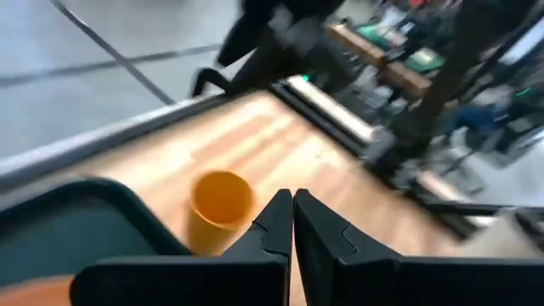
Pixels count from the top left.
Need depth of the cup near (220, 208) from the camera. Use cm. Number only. 35.7
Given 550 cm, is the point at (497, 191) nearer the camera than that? yep
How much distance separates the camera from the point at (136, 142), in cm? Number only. 44.0
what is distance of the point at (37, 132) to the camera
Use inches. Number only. 50.4
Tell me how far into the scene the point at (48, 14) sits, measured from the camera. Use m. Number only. 1.918
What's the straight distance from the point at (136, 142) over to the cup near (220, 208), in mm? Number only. 195
